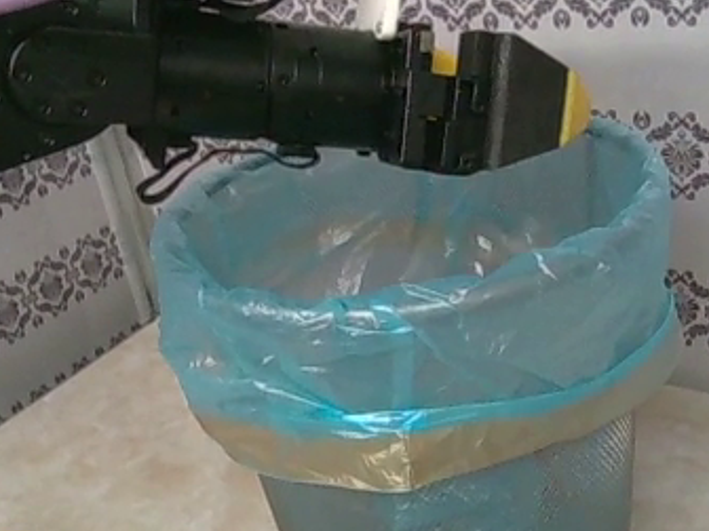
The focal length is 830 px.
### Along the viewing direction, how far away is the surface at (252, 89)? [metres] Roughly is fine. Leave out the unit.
0.35

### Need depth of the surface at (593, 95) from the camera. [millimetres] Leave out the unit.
640

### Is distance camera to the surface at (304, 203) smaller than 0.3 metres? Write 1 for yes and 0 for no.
0

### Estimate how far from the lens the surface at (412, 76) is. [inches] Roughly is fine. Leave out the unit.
14

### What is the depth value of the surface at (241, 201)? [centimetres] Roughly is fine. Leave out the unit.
48

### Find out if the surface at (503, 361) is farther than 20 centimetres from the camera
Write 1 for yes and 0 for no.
1

